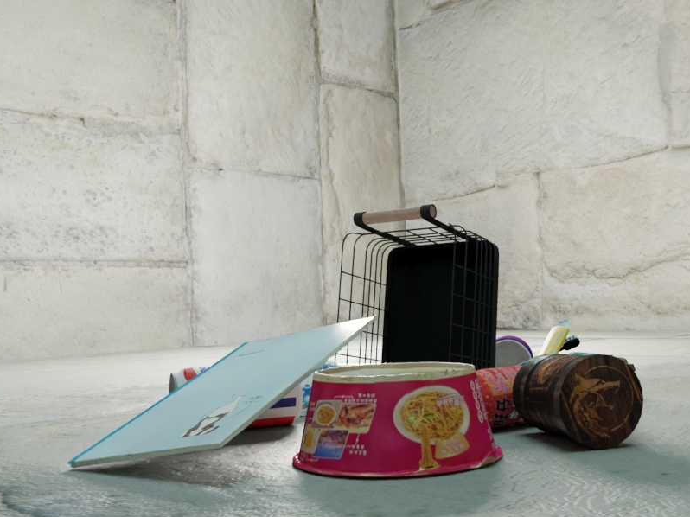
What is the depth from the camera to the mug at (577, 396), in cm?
72.8
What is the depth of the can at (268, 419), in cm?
85.9
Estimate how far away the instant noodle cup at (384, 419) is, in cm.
67.3
